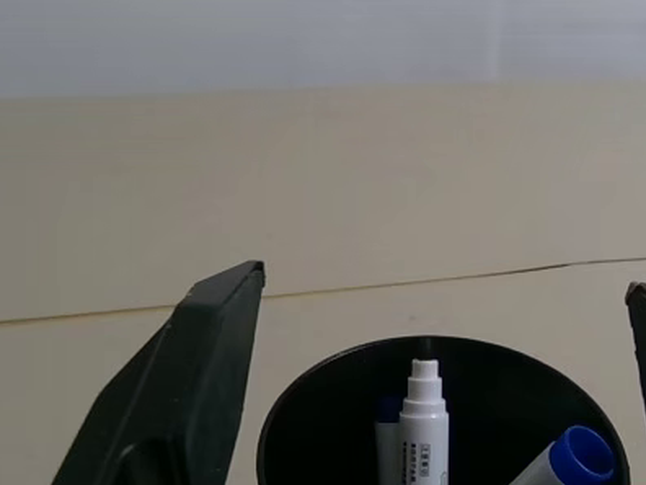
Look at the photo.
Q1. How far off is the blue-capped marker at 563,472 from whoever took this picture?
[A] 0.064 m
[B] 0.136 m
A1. [B]

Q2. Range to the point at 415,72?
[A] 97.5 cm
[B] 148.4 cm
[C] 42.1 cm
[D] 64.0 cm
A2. [A]

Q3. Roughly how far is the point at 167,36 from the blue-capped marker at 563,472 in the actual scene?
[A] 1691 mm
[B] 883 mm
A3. [B]

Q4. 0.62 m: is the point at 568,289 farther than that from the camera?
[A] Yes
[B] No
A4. [B]

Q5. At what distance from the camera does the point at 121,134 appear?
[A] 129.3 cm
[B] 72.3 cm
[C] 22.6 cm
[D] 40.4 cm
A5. [B]

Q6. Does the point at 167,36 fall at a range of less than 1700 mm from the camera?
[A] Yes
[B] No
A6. [A]

